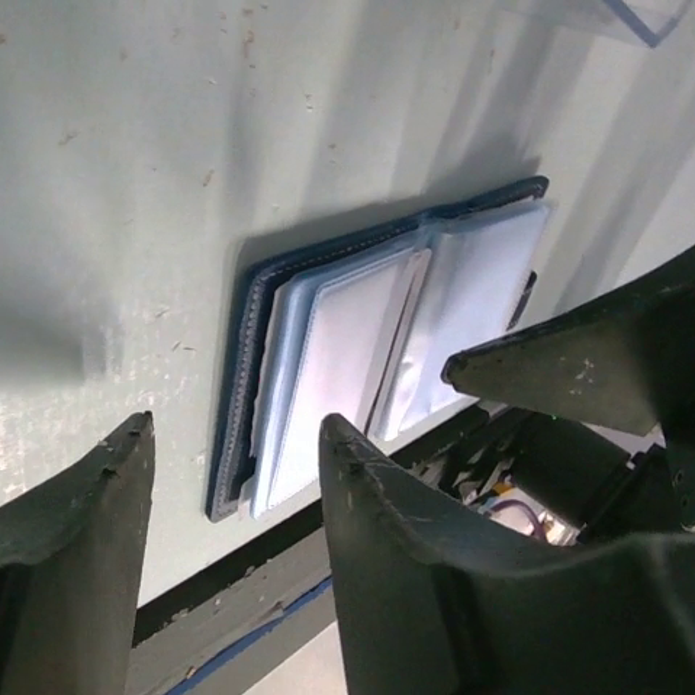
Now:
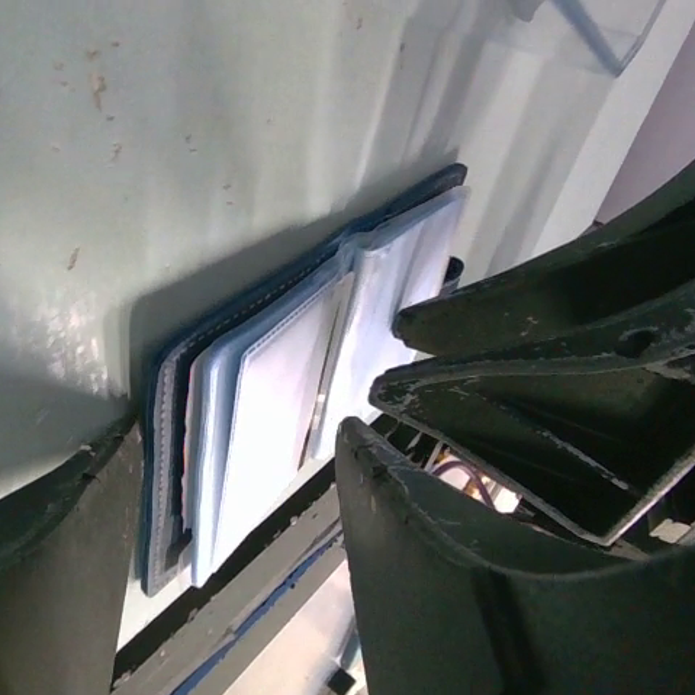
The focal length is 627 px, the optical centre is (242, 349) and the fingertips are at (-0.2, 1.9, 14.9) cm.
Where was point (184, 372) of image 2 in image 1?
[270, 294]
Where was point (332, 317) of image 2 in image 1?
[409, 289]
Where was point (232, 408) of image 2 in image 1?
[304, 338]
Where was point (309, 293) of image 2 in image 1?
[386, 255]
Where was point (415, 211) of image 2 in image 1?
[497, 211]
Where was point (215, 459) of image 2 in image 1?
[284, 387]
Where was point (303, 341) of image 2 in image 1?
[381, 303]
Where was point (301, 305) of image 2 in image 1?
[376, 262]
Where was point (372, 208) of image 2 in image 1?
[455, 199]
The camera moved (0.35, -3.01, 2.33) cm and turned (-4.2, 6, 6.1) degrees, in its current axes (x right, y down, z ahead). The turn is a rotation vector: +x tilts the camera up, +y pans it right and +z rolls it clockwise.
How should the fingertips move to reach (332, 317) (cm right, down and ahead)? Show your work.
Same point in image 1: (409, 289)
Lens distortion: small
Corrected for the turn = (409, 289) rotated by (4.2, -6, -6.1) degrees = (332, 230)
Shift in y = 230 - 317 = -87 px
Pixels from centre = 230 - 349 = -119 px
Depth = (focal length · move down - pixels from centre · move ahead) / shift = (627 · (-3.01) - (-119) · 2.33) / (-87) = (-1887.27 - (-277.27)) / (-87) = -1610 / (-87) = 18.5 cm
Right of the camera = (x - centre x) · depth / focal length = (332 - 242) · 18.5 / 627 = 2.7 cm
Down from the camera = (y - centre y) · depth / focal length = (317 - 349) · 18.5 / 627 = -0.9 cm
From the fingertips = (right, down, depth) - fingertips = (2.7, -0.9, 18.5) - (-0.2, 1.9, 14.9) = (2.9, -2.8, 3.6) cm
Is that point where the fingertips would close? no
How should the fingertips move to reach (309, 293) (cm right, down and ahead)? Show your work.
Same point in image 1: (386, 255)
Lens distortion: small
Corrected for the turn = (386, 255) rotated by (4.2, -6, -6.1) degrees = (307, 198)
Shift in y = 198 - 293 = -95 px
Pixels from centre = 198 - 349 = -151 px
Depth = (focal length · move down - pixels from centre · move ahead) / shift = (627 · (-3.01) - (-151) · 2.33) / (-95) = (-1887.27 - (-351.83)) / (-95) = -1535.44 / (-95) = 16.2 cm
Right of the camera = (x - centre x) · depth / focal length = (309 - 242) · 16.2 / 627 = 1.7 cm
Down from the camera = (y - centre y) · depth / focal length = (293 - 349) · 16.2 / 627 = -1.4 cm
From the fingertips = (right, down, depth) - fingertips = (1.7, -1.4, 16.2) - (-0.2, 1.9, 14.9) = (1.9, -3.3, 1.3) cm
Is that point where the fingertips would close? no
